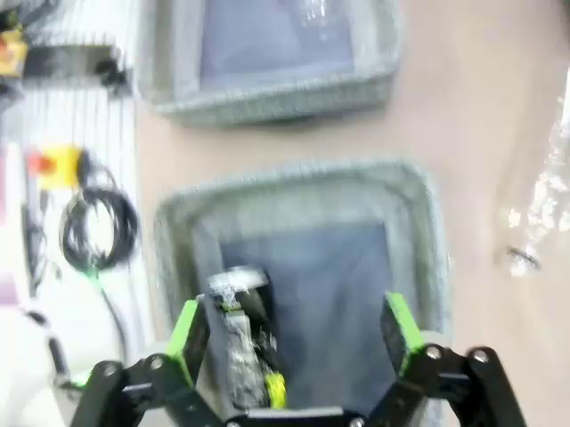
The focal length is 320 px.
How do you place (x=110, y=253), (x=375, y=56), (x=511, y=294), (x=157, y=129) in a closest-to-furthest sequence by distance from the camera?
(x=375, y=56), (x=511, y=294), (x=157, y=129), (x=110, y=253)

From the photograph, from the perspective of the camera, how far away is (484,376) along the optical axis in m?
0.075

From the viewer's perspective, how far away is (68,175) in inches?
18.02

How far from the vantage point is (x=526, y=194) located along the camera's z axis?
27.6cm

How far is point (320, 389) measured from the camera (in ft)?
0.974

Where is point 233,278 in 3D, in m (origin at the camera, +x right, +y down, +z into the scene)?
(-0.044, 0.050, 0.269)

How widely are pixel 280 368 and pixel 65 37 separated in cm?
73.8

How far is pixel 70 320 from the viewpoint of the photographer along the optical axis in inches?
15.67

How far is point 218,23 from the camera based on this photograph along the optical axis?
0.308 meters

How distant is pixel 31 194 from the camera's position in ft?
1.657

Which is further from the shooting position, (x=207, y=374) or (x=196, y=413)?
(x=207, y=374)

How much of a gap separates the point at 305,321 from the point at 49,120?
0.608 meters

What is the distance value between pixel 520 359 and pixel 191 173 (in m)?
0.421

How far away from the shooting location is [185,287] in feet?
0.951

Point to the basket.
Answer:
(294, 182)

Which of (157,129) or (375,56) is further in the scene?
(157,129)

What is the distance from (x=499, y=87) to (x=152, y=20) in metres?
0.364

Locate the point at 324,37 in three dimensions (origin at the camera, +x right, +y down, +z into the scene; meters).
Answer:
(0.040, -0.187, 0.295)
